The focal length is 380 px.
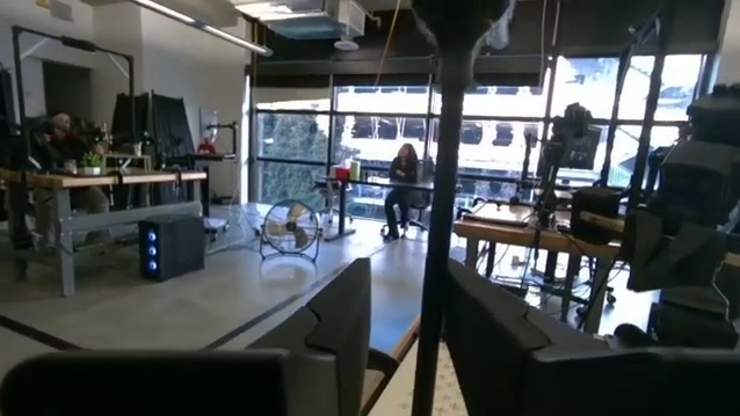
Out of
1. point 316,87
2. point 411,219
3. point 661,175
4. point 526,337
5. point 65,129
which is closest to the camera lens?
point 526,337

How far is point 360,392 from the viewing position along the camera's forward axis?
0.083m

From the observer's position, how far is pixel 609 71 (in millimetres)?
3774

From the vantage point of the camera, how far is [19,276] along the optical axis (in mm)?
3039

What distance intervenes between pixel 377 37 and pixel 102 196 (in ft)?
11.766

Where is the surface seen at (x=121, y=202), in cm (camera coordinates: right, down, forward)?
(-222.4, -5.2, 334.5)

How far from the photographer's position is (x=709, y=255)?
31.5 cm

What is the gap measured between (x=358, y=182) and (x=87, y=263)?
2.949 m

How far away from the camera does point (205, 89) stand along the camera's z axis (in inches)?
200.08

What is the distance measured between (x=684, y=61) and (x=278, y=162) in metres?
4.892

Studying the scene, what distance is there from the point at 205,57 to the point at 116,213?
2789mm

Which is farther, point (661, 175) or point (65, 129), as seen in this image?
point (65, 129)

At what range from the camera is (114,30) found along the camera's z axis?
4.408 meters

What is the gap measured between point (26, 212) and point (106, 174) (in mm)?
890

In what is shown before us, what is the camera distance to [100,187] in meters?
3.031

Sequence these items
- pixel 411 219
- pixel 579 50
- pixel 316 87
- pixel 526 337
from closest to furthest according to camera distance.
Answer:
pixel 526 337 < pixel 579 50 < pixel 411 219 < pixel 316 87

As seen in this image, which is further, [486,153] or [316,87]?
[316,87]

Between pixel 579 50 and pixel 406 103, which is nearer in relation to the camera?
pixel 579 50

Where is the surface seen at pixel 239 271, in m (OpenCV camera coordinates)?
(-1.205, 0.590, 3.465)

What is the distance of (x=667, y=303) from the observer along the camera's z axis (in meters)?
0.495

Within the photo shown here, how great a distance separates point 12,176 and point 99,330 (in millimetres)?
1484

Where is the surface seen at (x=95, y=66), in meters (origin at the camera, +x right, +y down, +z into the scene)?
(-3.187, -1.645, 4.358)

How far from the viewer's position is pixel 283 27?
16.159ft
